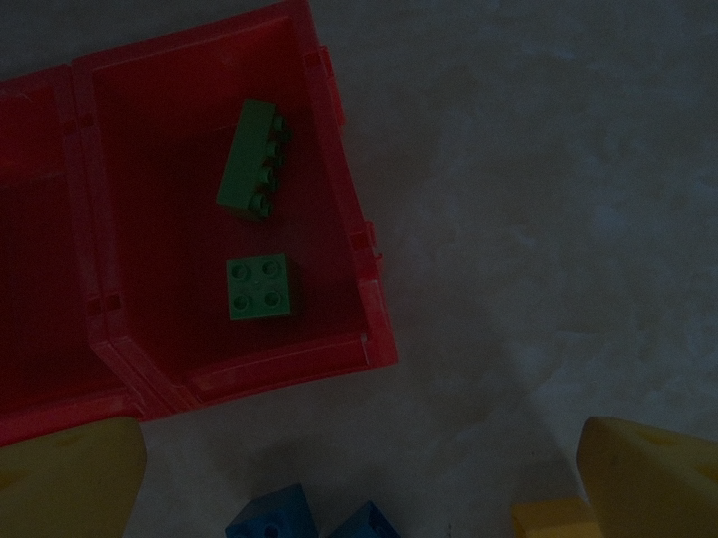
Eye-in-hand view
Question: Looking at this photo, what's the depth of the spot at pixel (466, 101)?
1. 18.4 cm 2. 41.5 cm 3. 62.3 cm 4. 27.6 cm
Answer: 4.

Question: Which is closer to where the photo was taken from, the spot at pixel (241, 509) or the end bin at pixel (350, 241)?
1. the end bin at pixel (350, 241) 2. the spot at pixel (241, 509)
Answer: 1.

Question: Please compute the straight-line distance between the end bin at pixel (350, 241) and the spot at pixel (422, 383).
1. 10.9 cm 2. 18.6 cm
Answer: 1.

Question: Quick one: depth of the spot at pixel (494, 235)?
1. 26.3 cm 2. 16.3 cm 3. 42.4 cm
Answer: 1.

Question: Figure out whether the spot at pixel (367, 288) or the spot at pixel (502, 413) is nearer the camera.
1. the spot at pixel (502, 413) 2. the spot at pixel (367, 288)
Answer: 2.

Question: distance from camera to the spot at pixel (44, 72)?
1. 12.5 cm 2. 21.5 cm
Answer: 2.

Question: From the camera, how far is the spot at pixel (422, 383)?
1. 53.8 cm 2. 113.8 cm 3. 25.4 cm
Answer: 3.

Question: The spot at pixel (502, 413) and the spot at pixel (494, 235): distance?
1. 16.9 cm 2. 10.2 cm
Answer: 2.

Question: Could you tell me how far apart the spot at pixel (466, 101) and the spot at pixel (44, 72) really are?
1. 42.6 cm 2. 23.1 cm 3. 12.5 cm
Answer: 2.

